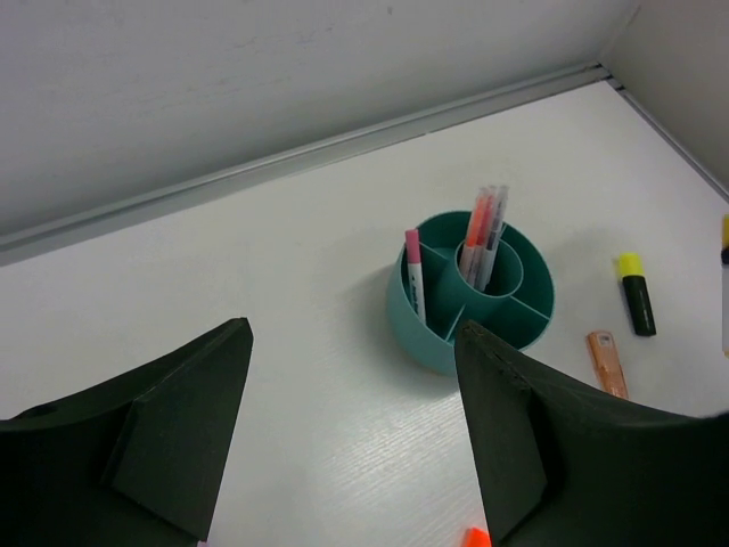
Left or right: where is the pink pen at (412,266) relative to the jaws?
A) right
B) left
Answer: A
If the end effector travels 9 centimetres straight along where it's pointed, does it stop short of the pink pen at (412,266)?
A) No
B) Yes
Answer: B
